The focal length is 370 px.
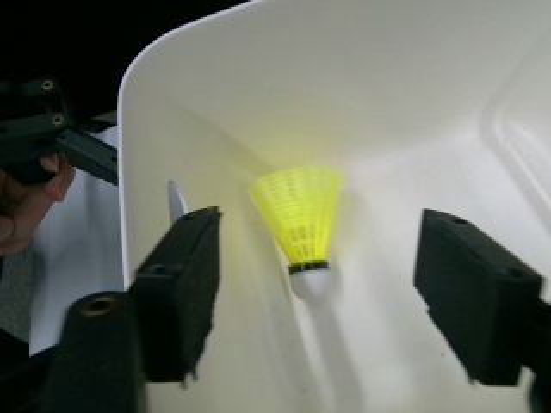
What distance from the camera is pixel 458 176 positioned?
267 millimetres

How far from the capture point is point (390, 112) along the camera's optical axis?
25.5 centimetres

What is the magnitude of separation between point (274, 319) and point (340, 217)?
8.5 centimetres

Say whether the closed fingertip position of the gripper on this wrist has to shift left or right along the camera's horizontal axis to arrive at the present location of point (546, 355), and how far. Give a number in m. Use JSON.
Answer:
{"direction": "right", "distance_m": 0.037}

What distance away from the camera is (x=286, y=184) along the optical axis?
0.238m

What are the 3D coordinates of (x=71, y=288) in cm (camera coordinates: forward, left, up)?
(28.7, 15.6, -6.3)

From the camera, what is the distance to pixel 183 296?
2.83 inches

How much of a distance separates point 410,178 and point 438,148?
0.033 m

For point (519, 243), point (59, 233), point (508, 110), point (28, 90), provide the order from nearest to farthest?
1. point (28, 90)
2. point (519, 243)
3. point (508, 110)
4. point (59, 233)

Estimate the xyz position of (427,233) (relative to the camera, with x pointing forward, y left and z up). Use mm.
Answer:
(97, -40, -7)

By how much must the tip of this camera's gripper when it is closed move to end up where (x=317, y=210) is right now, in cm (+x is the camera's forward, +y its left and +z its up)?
(12.4, -1.6, 0.6)

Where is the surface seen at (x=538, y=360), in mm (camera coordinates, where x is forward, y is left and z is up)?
(68, -49, -29)

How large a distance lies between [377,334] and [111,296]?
0.653 feet

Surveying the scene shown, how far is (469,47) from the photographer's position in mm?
225

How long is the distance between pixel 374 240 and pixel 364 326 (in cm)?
5.9

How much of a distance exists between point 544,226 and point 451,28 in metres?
0.140

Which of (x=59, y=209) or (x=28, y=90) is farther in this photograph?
(x=59, y=209)

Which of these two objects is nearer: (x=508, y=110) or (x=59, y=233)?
(x=508, y=110)

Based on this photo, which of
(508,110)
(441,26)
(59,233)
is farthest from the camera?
(59,233)

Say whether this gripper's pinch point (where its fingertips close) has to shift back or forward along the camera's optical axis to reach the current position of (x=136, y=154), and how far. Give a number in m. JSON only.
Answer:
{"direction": "forward", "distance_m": 0.044}

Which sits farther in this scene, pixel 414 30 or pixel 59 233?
pixel 59 233

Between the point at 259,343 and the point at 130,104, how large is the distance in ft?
0.489

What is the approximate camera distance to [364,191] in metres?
0.275

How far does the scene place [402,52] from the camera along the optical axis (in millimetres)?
218

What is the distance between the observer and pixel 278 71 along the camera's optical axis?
0.207 m

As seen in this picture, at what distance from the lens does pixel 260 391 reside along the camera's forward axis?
7.87 inches

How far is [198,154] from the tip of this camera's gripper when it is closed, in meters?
0.123
